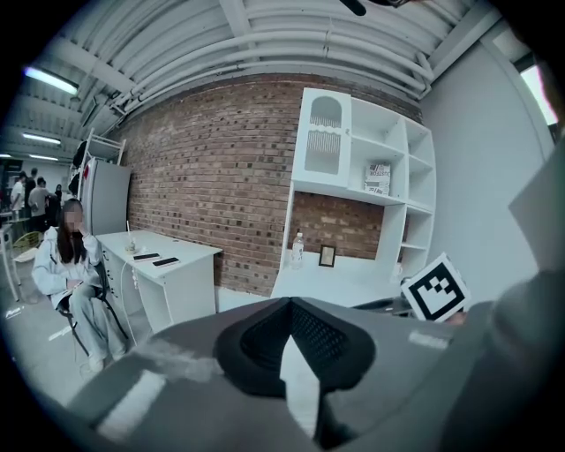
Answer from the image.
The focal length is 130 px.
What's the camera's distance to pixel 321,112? 59.5 centimetres.
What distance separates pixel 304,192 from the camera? 94.1 centimetres.
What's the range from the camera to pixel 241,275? 104.6 centimetres.
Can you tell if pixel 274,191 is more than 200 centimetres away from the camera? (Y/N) N.
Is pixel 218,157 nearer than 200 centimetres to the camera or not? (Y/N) Y.
